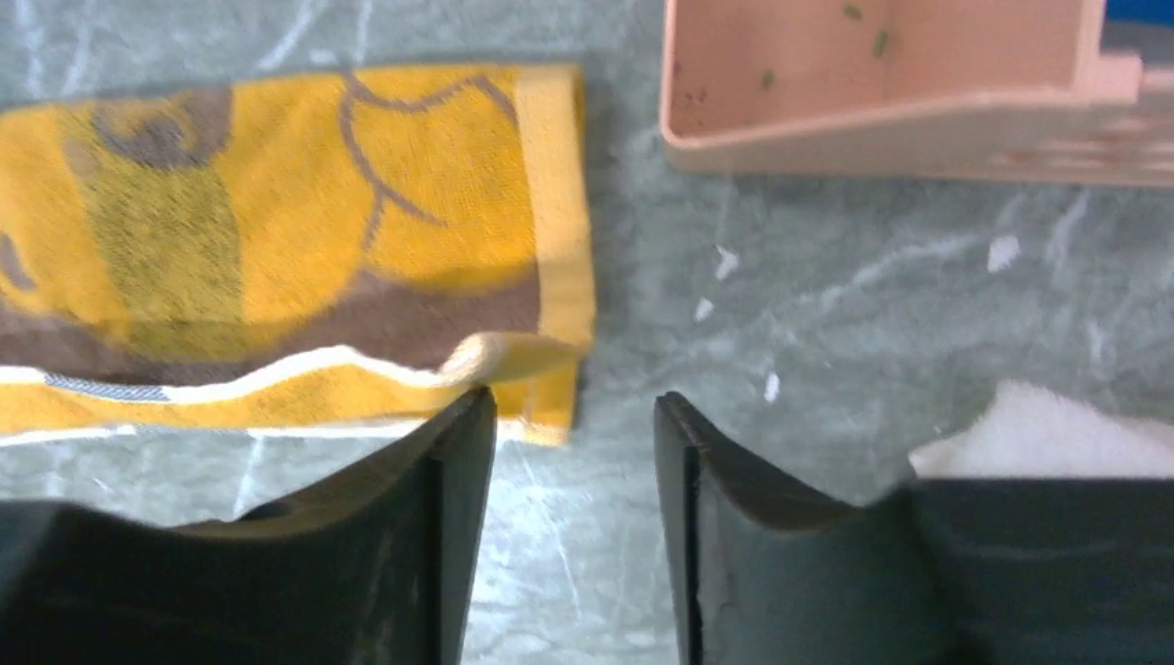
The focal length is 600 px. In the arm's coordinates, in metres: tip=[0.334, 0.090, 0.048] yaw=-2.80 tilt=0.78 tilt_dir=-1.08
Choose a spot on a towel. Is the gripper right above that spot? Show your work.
Towel: pixel (295, 243)
Spot straight below the gripper: (599, 375)
Error right in the picture ≈ -0.096 m
Error up in the picture ≈ 0.041 m
Picture right, in the arm's axes = (cos(yaw), sin(yaw)) = (cos(-2.80), sin(-2.80)) = (-0.942, -0.335)
Picture up, in the arm's axes = (-sin(yaw), cos(yaw)) = (0.335, -0.942)
Move = error right · picture right + error up · picture up = -0.096 · (-0.942, -0.335) + 0.041 · (0.335, -0.942) = (0.104, -0.006) m
Target = tip + move = (0.334, 0.090) + (0.104, -0.006) = (0.438, 0.084) m
Distance to move = √(0.104² + (-0.006)²) = 0.104 m
Lined up (within 0.02 m)? 0.104 ≥ 0.02, so no
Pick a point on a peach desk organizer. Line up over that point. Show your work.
Peach desk organizer: pixel (882, 86)
Spot straight below the gripper: (599, 375)
Error right in the picture ≈ 0.080 m
Error up in the picture ≈ 0.084 m
Picture right, in the arm's axes = (cos(yaw), sin(yaw)) = (cos(-2.80), sin(-2.80)) = (-0.942, -0.335)
Picture up, in the arm's axes = (-sin(yaw), cos(yaw)) = (0.335, -0.942)
Move = error right · picture right + error up · picture up = 0.080 · (-0.942, -0.335) + 0.084 · (0.335, -0.942) = (-0.047, -0.106) m
Target = tip + move = (0.334, 0.090) + (-0.047, -0.106) = (0.287, -0.016) m
Distance to move = √((-0.047)² + (-0.106)²) = 0.116 m
Lined up already (within 0.02 m)? 0.116 ≥ 0.02, so no
